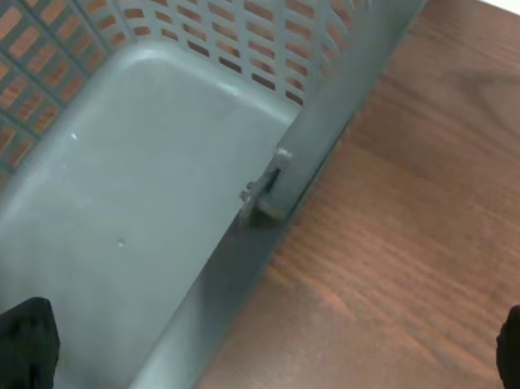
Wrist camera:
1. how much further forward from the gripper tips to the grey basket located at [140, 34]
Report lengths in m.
Roughly 0.388 m ahead of the tips.
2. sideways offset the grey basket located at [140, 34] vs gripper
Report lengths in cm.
13.6 cm left, approximately.
